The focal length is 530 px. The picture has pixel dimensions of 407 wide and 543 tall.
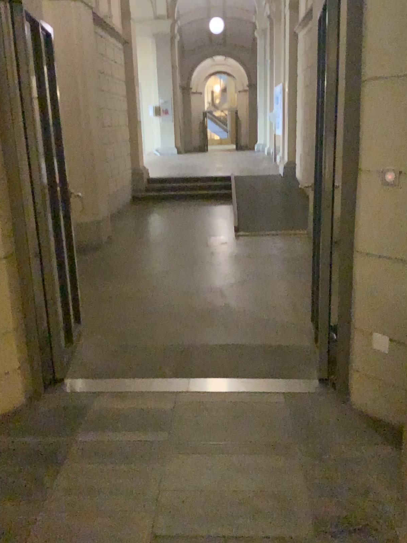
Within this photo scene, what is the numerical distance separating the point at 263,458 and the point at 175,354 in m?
1.20

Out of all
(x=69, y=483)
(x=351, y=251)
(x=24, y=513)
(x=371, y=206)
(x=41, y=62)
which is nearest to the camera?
(x=24, y=513)

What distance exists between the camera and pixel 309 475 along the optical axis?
2.30m

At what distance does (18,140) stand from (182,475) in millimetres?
1834

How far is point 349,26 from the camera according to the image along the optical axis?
246 cm

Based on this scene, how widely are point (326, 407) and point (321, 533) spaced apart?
0.90 metres

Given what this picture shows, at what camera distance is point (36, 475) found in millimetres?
2333

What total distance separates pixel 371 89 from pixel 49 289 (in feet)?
6.68

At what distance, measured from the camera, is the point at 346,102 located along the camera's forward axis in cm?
262

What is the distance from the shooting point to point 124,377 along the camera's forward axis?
3.21 m

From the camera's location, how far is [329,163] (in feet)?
9.97

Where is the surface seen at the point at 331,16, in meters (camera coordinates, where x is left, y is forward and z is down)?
(-0.63, 2.60, -1.25)

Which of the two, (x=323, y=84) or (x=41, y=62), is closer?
(x=323, y=84)

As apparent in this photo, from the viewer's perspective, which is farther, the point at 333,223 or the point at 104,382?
the point at 104,382

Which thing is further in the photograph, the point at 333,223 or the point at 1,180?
the point at 333,223

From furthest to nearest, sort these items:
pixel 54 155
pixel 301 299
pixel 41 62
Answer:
pixel 301 299 → pixel 54 155 → pixel 41 62

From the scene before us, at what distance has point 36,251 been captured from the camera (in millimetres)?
3043

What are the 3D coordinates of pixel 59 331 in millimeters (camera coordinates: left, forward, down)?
(869, 3212, 364)

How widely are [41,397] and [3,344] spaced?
396mm

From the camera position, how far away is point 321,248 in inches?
129

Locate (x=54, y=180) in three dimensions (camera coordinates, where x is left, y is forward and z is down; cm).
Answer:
(92, 327, -56)

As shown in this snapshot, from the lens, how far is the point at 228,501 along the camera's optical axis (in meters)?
2.16

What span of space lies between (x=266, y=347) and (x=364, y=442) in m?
1.15
